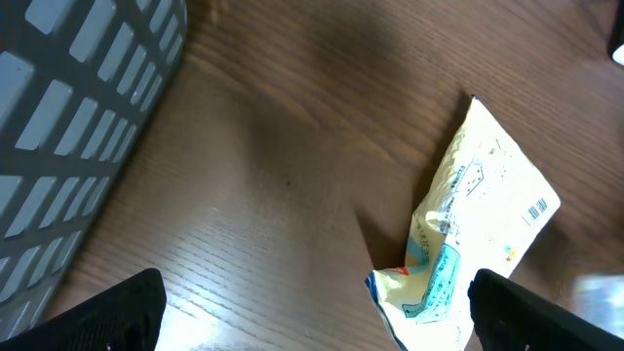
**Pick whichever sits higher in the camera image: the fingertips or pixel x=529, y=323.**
the fingertips

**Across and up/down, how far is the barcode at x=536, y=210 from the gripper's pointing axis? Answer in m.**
0.188 right, then 0.070 down

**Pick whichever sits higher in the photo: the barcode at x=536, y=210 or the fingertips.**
the barcode at x=536, y=210

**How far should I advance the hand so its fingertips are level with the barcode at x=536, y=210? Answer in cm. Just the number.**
15.5

